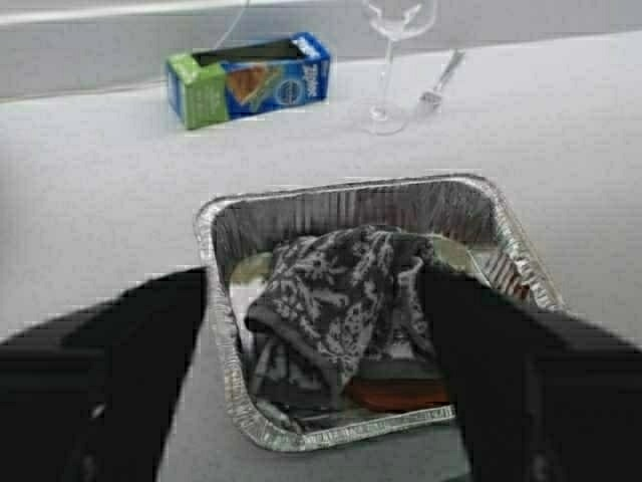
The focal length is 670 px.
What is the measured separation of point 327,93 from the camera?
77.8 centimetres

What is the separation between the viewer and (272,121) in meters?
0.736

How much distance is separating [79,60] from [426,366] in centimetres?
47.8

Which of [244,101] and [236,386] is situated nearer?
[236,386]

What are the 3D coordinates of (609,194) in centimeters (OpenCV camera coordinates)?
(30.6, -7.0, 71.2)

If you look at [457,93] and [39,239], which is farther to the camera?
[457,93]

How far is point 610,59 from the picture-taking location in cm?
91.0

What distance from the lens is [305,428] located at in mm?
482

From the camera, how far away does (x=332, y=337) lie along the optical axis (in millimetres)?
509

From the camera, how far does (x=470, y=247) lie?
61.4cm

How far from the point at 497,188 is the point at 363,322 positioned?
20.1 centimetres

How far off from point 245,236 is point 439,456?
0.799 ft

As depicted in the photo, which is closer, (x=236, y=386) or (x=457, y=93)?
(x=236, y=386)

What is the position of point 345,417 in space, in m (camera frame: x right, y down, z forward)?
(0.018, 0.117, 0.497)

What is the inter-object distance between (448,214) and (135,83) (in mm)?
382

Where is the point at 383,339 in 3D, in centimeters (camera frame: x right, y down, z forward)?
(4.9, 6.3, 52.7)

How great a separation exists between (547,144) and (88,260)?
0.511 meters

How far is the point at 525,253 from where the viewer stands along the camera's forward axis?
0.570 metres

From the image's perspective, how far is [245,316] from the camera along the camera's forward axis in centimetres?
49.7

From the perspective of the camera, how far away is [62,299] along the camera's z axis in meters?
0.543

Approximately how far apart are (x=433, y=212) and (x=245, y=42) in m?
0.303
